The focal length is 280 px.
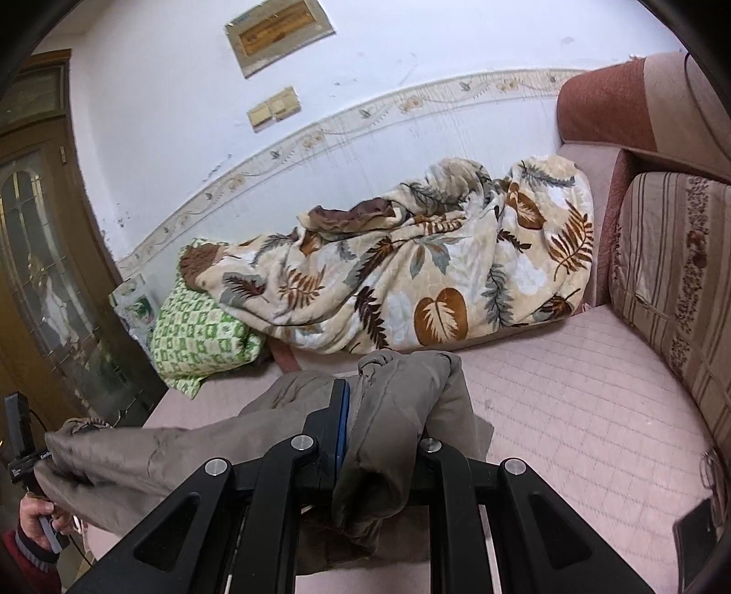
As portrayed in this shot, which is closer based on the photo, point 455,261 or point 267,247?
point 455,261

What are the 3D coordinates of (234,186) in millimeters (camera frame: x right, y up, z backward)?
(-430, 437, -814)

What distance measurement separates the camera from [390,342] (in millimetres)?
588

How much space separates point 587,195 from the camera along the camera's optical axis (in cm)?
41.5

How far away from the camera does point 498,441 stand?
0.357m

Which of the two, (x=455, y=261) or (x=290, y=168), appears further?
(x=290, y=168)

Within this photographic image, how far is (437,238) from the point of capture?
582 mm

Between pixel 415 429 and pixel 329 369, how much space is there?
2.024ft

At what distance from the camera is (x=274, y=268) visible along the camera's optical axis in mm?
686

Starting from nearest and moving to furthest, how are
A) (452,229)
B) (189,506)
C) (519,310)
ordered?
(189,506)
(519,310)
(452,229)

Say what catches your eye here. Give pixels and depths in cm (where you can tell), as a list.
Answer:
- striped cushion [676,283]
- leaf-patterned blanket [434,265]: 55.1 cm
- wooden door [41,256]
- jacket [398,398]

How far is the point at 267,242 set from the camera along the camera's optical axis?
765 mm

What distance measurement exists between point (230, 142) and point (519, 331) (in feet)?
3.323

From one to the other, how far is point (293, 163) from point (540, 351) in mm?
825

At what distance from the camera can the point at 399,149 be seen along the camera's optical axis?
2.257 ft

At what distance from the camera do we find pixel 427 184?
2.005ft

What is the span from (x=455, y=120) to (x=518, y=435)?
76.9cm

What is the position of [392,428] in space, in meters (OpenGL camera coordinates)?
(0.010, -0.036, -0.083)
